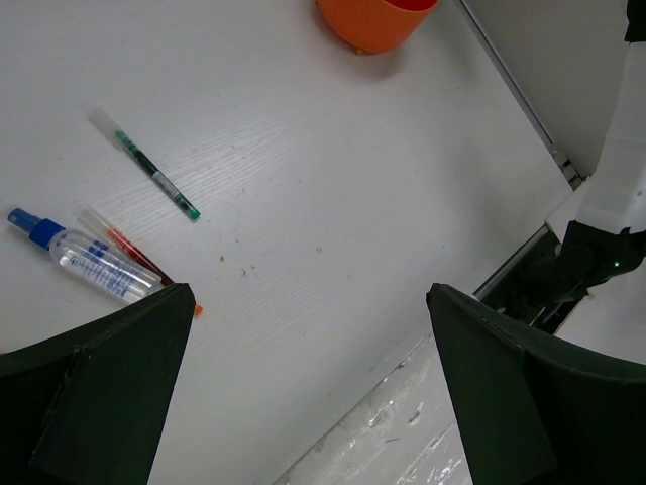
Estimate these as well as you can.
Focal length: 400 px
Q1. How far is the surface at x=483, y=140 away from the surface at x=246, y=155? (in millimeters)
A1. I'd say 380 mm.

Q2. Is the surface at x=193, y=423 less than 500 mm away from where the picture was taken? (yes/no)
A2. Yes

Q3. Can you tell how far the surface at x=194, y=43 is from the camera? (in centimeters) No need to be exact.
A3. Somewhere near 44 cm.

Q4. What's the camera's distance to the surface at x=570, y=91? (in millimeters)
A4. Depth: 672 mm.

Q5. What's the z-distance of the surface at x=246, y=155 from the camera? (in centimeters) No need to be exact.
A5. 44 cm from the camera.

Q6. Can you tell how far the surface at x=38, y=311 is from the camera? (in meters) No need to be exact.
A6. I'd say 0.33 m.

